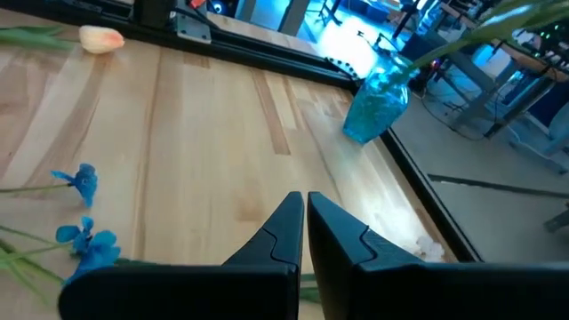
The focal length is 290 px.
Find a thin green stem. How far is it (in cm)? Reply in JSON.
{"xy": [14, 190], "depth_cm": 21.6}
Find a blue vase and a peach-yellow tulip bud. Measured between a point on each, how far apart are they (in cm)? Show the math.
Blue vase: at (378, 106), depth ~ 39.8 cm
Peach-yellow tulip bud: at (101, 39), depth ~ 35.1 cm
Offset in the image plane ~ 36.0 cm
Depth offset = 39.8 - 35.1 = 4.7 cm
Straight-line distance = sqrt(offset in the image plane**2 + depth offset**2) = sqrt(36.0**2 + 4.7**2) = 36.3 cm
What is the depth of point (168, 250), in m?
0.229
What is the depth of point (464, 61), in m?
2.919
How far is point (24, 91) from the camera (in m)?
0.284
